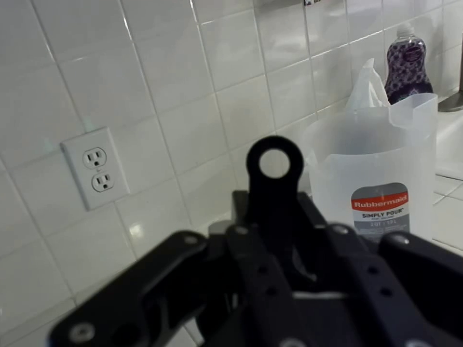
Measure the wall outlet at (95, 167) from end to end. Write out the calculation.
Real span ≈ 11.1 cm
Endpoints: (83, 135), (108, 202)
Span in the image = √((108 − 83)² + (202 − 135)²) = 72 px
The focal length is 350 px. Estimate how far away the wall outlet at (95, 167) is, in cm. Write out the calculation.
Depth = focal length × real span ÷ span in the image = 350 × 11.1 ÷ 72 = 54.0 cm
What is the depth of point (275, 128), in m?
0.692
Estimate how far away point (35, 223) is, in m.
0.506
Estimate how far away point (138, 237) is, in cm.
59.8
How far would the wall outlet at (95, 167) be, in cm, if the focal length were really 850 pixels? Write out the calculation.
Depth = focal length × real span ÷ span in the image = 850 × 11.1 ÷ 72 = 131.0 cm
